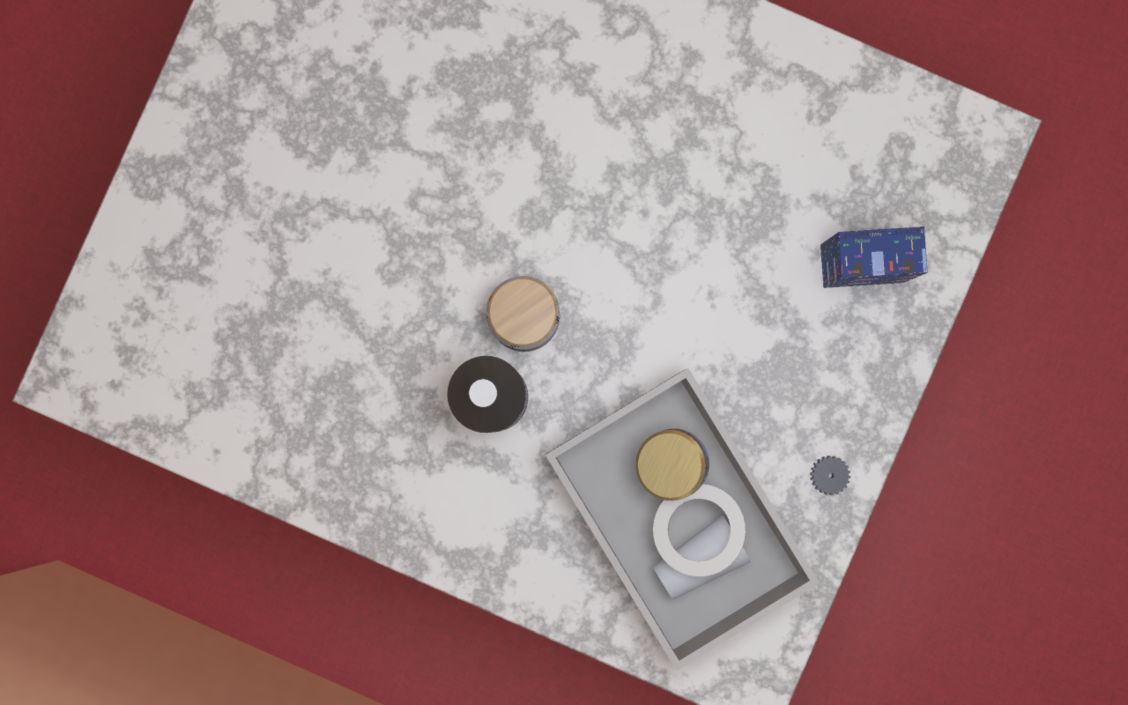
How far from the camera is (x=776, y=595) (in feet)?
7.700

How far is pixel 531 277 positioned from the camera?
2.353 m

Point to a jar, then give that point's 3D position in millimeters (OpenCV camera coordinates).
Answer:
[523,314], at (-49, -46, 2332)

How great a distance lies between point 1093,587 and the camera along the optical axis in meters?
3.111

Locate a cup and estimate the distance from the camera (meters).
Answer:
[700,552], 2.362 meters

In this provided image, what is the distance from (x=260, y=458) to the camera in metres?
2.430

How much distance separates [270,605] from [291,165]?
936 millimetres

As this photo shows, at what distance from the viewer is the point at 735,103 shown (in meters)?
2.446

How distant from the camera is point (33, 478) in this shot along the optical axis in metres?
3.118

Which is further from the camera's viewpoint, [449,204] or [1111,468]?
[1111,468]

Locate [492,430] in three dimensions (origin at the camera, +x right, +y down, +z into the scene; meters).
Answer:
(-0.081, 0.088, 2.195)

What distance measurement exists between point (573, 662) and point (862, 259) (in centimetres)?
108.3

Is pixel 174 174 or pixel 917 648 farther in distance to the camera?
pixel 917 648

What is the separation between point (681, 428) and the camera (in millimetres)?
2428

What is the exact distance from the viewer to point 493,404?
2147 mm

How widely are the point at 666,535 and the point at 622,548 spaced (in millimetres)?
99

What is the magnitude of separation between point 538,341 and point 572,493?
18.7 cm

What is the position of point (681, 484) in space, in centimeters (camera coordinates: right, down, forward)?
(14.0, 15.7, 230.6)
